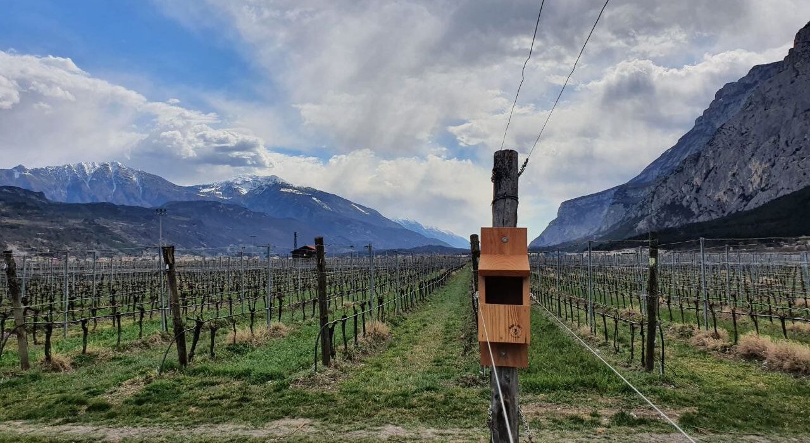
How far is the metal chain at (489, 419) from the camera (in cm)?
403.9
